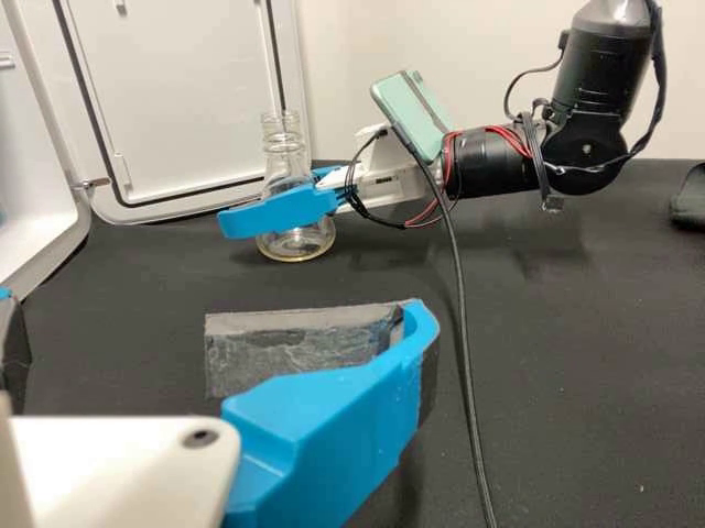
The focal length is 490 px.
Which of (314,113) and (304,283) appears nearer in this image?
(304,283)

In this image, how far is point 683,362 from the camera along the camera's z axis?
0.316 meters

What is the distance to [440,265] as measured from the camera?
448mm

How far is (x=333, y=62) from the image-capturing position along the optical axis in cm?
69.2

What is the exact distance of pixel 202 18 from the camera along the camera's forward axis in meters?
0.536

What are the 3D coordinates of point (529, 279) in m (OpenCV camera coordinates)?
(0.151, 0.012, 0.415)

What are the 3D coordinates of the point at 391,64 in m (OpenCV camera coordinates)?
(0.057, -0.275, 0.676)

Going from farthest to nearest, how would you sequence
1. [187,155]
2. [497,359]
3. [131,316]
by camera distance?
[187,155] → [131,316] → [497,359]

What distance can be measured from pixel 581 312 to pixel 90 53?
51.6 centimetres

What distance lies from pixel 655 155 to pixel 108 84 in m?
0.663

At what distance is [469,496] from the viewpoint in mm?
244

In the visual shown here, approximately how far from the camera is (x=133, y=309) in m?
0.422

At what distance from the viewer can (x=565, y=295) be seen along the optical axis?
392 mm

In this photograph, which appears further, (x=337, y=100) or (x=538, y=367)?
(x=337, y=100)

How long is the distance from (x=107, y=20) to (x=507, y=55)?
46.4 cm

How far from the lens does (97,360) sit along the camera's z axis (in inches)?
14.27

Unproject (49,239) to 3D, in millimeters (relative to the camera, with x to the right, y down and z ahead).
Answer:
(-301, -27, 500)

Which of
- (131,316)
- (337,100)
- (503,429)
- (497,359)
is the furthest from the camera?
(337,100)

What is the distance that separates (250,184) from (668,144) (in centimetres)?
53.5

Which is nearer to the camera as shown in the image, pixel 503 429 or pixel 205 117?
pixel 503 429

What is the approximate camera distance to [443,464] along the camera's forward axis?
0.857 ft

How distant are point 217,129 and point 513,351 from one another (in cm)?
42.8

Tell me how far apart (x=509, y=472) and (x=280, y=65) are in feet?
1.680
